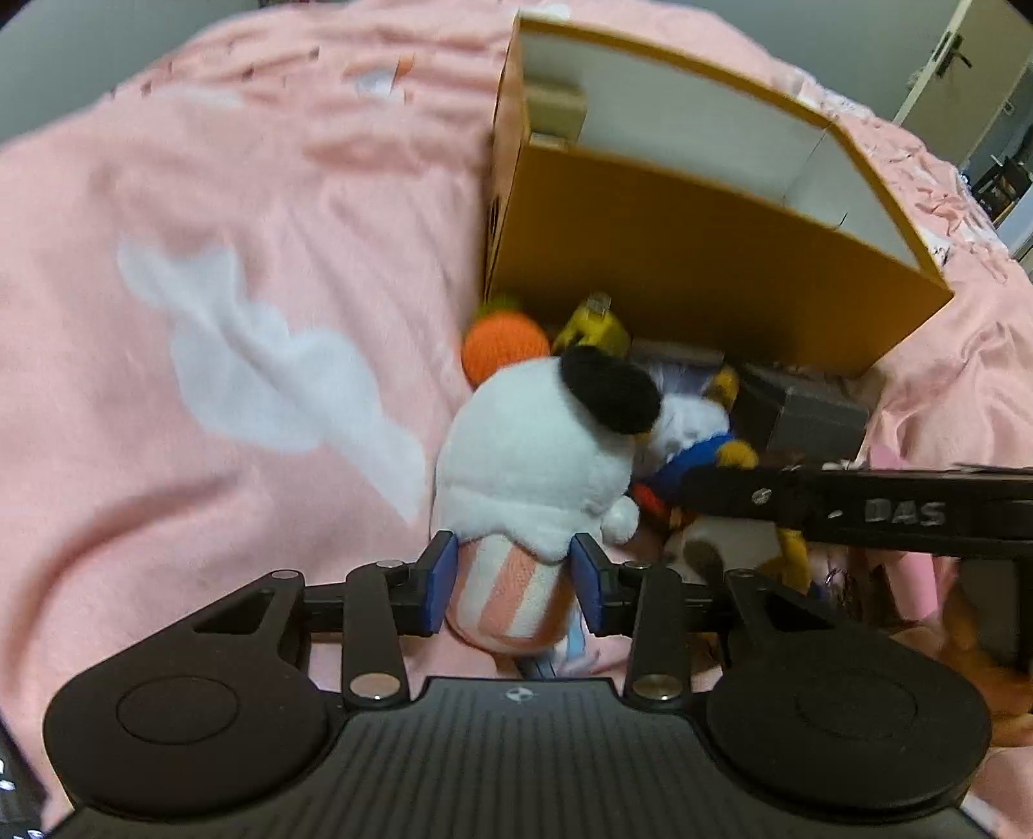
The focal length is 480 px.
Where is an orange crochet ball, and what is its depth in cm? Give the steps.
Position in the image: (503, 339)
Edges: (461, 359), (538, 326)
Apparent span = sqrt((538 - 461)^2 + (359 - 326)^2) = 84 px
Real span: about 4.0 cm
Depth = focal length * real span / apparent span = 480 * 4.0 / 84 = 22.9 cm
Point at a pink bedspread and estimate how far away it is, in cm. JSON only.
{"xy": [242, 254], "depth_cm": 16.8}
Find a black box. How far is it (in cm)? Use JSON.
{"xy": [780, 412], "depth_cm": 22.1}
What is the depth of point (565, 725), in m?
0.05
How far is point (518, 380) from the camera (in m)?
0.17
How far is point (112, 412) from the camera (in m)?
0.09
